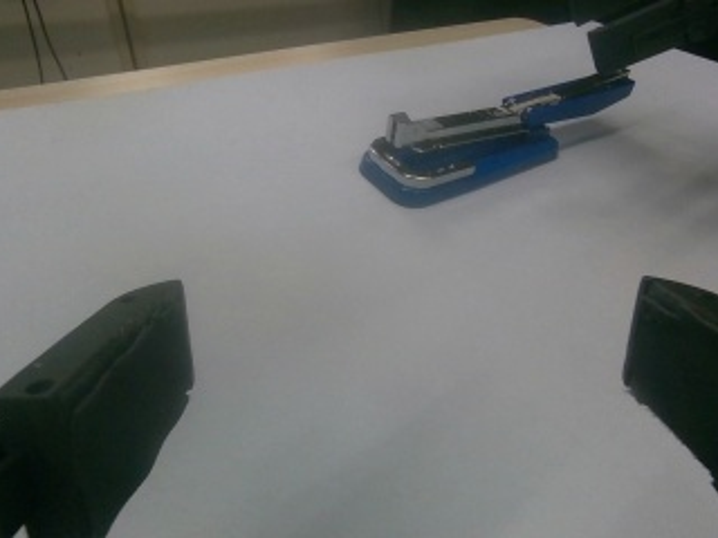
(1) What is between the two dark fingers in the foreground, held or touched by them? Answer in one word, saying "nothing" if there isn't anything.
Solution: nothing
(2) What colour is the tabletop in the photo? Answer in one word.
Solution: white
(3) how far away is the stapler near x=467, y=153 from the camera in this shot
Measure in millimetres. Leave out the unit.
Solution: 292
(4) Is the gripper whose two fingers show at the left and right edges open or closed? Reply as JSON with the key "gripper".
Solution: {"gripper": "open"}
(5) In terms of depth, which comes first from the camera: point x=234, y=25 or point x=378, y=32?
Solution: point x=234, y=25
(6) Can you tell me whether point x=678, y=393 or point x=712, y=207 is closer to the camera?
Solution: point x=678, y=393
